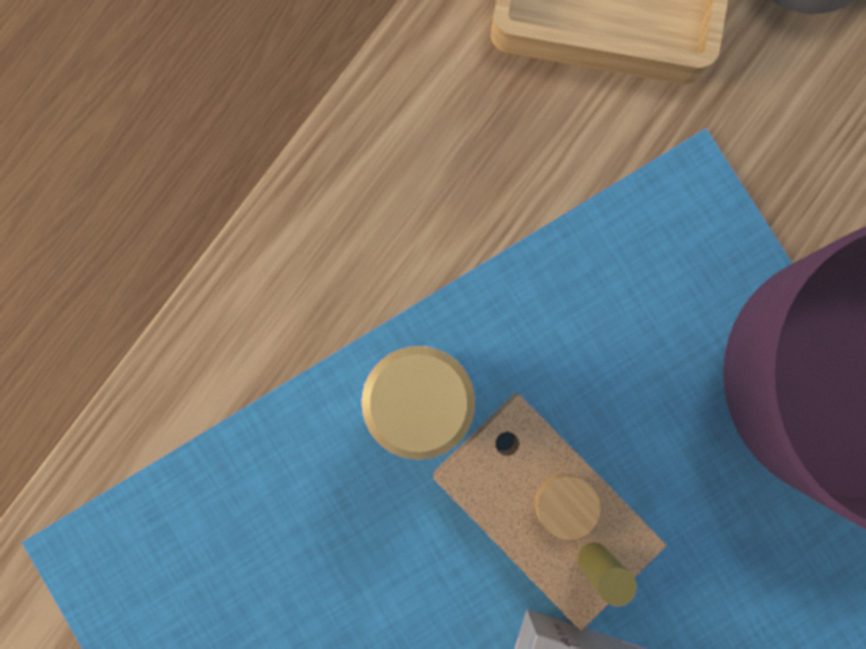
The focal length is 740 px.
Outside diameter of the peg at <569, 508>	3.6 cm
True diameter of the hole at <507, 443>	1.5 cm
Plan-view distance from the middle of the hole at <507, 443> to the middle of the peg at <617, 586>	8.6 cm
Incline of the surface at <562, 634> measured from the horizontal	90°
